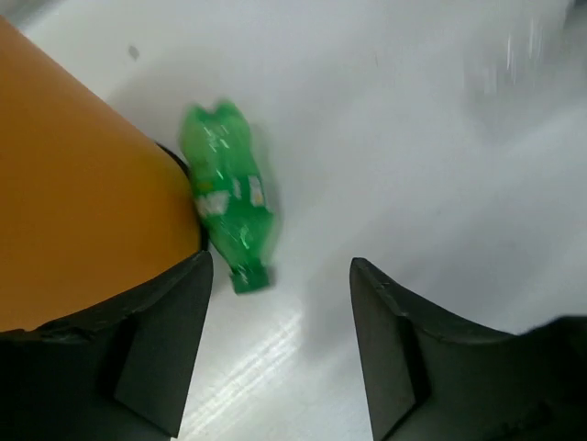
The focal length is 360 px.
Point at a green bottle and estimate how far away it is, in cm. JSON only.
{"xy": [215, 138], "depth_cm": 29.2}
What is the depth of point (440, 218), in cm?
30.3
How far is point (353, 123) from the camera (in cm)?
33.9
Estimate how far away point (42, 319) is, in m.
0.19
